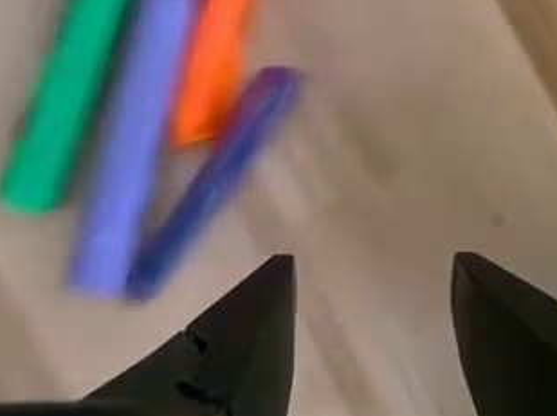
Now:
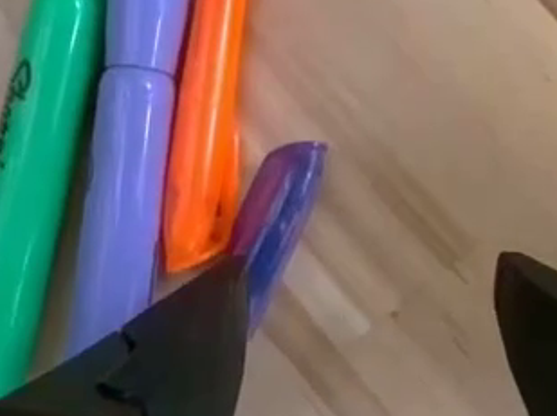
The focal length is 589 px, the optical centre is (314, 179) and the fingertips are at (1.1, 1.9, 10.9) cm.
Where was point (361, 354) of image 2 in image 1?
[303, 232]
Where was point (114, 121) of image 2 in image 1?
[146, 29]
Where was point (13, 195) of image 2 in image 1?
[66, 67]
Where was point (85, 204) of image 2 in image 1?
[116, 85]
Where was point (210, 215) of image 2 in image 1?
[208, 109]
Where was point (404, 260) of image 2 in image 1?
[344, 166]
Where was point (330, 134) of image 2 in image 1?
[309, 62]
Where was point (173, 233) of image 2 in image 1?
[179, 118]
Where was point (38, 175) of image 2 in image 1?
[85, 57]
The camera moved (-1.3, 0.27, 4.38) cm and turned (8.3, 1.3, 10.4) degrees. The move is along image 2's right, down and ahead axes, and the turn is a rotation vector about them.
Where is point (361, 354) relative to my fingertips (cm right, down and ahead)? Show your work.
Match in image 1: (303, 232)
Lens distortion: small
Without the rotation = (303, 232) rotated by (-8.3, -1.3, -10.4) degrees = (307, 322)
Disparity in x = 307 - 361 = -54 px
Pixels from centre = 307 - 314 = -7 px
Depth = (focal length × move right - pixels from centre × move ahead) / disparity = (589 × (-1.3) - (-7) × 4.38) / (-54) = (-765.7 - (-30.66)) / (-54) = -735.04 / (-54) = 13.6 cm
Right of the camera = (x - centre x) × depth / focal length = (361 - 314) × 13.6 / 589 = 1.1 cm
Down from the camera = (y - centre y) × depth / focal length = (354 - 179) × 13.6 / 589 = 4.0 cm
From the fingertips = (right, down, depth) - fingertips = (1.1, 4.0, 13.6) - (1.1, 1.9, 10.9) = (0.0, 2.1, 2.7) cm
Between the fingers? no
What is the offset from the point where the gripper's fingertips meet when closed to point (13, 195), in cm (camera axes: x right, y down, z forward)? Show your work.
Match in image 1: (66, 67)
Lens distortion: small
Without the rotation = (66, 67) rotated by (-8.3, -1.3, -10.4) degrees = (45, 200)
Disparity in x = 45 - 13 = 32 px
Pixels from centre = 45 - 314 = -269 px
Depth = (focal length × move right - pixels from centre × move ahead) / disparity = (589 × (-1.3) - (-269) × 4.38) / 32 = (-765.7 - (-1178.22)) / 32 = 412.52 / 32 = 12.9 cm
Right of the camera = (x - centre x) × depth / focal length = (13 - 314) × 12.9 / 589 = -6.6 cm
Down from the camera = (y - centre y) × depth / focal length = (195 - 179) × 12.9 / 589 = 0.4 cm
From the fingertips = (right, down, depth) - fingertips = (-6.6, 0.4, 12.9) - (1.1, 1.9, 10.9) = (-7.7, -1.5, 2.0) cm
Between the fingers? no
